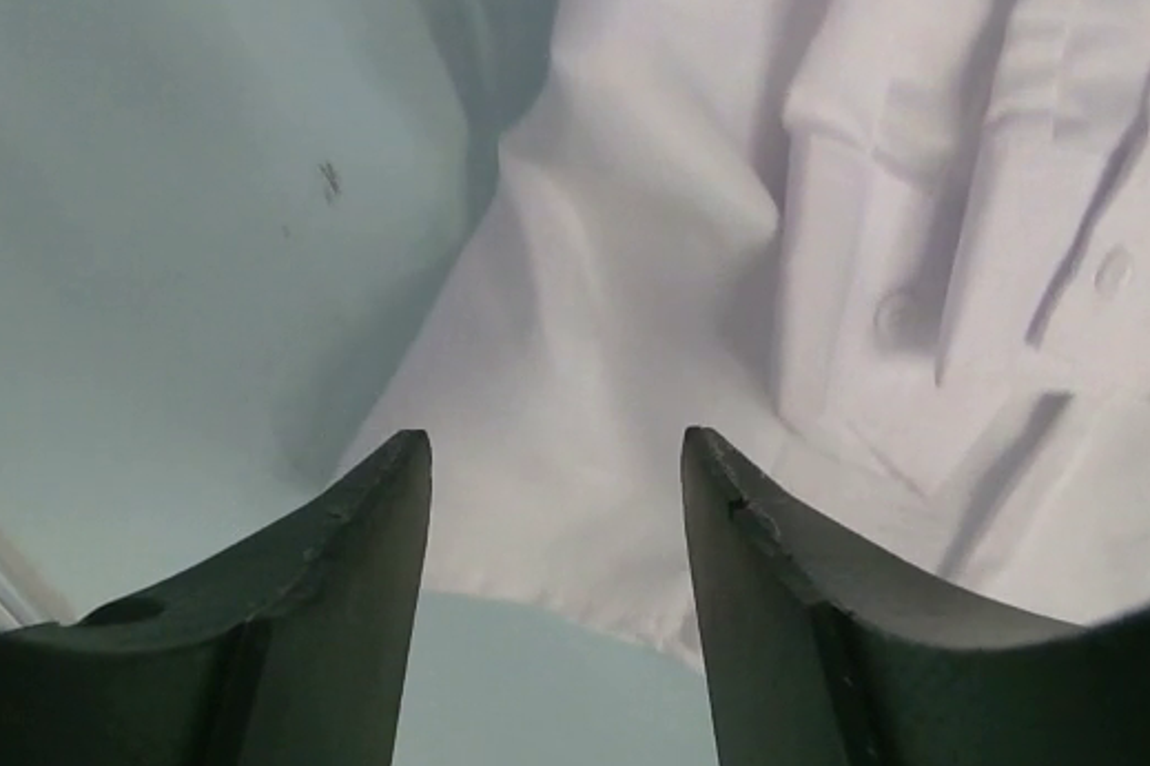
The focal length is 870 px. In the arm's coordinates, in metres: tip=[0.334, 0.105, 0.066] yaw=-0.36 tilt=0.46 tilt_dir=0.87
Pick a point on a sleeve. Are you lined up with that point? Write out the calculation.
Sleeve: at (1111, 257)
Spot straight below the gripper: (521, 340)
Offset right in the image ≈ 0.143 m
Offset up in the image ≈ 0.006 m
Image right, in the arm's axes = (cos(yaw), sin(yaw)) = (cos(-0.36), sin(-0.36)) = (0.936, -0.352)
Image up, in the arm's axes = (-sin(yaw), cos(yaw)) = (0.352, 0.936)
Move = offset right × image right + offset up × image up = 0.143 × (0.936, -0.352) + 0.006 × (0.352, 0.936) = (0.136, -0.045) m
New position = tip + move = (0.334, 0.105) + (0.136, -0.045) = (0.470, 0.060) m
Distance to move = √(0.136² + (-0.045)²) = 0.143 m
Lined up (within 0.02 m)? 0.143 ≥ 0.02, so no
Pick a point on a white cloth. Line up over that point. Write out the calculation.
White cloth: at (878, 191)
Spot straight below the gripper: (521, 340)
Offset right in the image ≈ 0.077 m
Offset up in the image ≈ 0.027 m
Image right, in the arm's axes = (cos(yaw), sin(yaw)) = (cos(-0.36), sin(-0.36)) = (0.936, -0.352)
Image up, in the arm's axes = (-sin(yaw), cos(yaw)) = (0.352, 0.936)
Move = offset right × image right + offset up × image up = 0.077 × (0.936, -0.352) + 0.027 × (0.352, 0.936) = (0.082, -0.002) m
New position = tip + move = (0.334, 0.105) + (0.082, -0.002) = (0.416, 0.103) m
Distance to move = √(0.082² + (-0.002)²) = 0.082 m
Already lined up (within 0.02 m)? 0.082 ≥ 0.02, so no
